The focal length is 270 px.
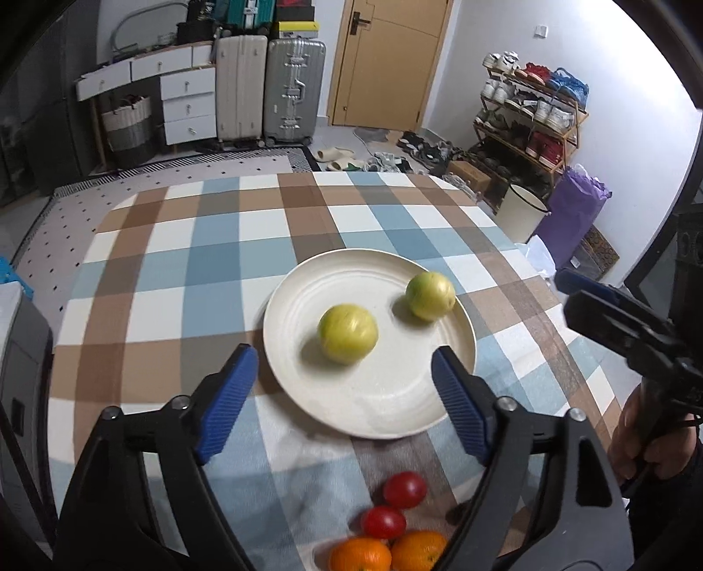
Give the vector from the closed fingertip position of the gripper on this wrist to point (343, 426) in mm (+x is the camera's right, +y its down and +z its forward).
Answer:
(-1, 86, 63)

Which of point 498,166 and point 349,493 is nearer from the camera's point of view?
point 349,493

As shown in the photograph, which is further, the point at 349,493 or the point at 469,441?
the point at 349,493

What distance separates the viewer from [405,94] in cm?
232.0

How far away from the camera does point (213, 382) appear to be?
3.09 inches

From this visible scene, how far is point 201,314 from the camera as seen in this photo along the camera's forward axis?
0.829 ft

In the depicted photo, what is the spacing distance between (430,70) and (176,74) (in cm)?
242.7

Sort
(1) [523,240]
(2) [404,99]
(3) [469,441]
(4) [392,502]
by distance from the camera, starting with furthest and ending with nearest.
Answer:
(2) [404,99] > (1) [523,240] > (4) [392,502] > (3) [469,441]

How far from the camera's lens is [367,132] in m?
2.329

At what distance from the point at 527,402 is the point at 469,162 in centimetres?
191.0

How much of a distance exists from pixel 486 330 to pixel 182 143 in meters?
2.019

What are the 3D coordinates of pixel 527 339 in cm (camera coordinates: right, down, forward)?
(24.6, 8.6, 29.8)

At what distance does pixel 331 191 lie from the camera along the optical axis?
18.02 inches

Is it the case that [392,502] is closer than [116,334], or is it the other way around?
[392,502]

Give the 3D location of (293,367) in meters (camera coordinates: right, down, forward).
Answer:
(-0.045, 0.080, 0.225)

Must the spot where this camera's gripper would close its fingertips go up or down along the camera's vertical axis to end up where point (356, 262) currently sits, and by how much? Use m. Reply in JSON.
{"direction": "up", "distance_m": 0.051}

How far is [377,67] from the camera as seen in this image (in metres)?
2.006

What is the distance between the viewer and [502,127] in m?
1.406

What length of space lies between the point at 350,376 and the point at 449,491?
0.483 feet

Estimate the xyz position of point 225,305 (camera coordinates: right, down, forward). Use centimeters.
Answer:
(-12.7, 3.2, 26.7)

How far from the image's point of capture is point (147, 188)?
1207mm

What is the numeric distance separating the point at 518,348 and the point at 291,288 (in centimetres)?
28.9

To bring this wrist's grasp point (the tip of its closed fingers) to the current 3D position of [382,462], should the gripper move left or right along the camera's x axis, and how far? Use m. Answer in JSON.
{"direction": "right", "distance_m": 0.031}

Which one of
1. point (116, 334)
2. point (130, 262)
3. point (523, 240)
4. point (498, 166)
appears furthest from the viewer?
point (498, 166)

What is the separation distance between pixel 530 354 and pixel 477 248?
204 mm

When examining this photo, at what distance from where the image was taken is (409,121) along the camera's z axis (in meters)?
2.592

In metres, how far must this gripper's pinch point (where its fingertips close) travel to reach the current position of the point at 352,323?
0.088
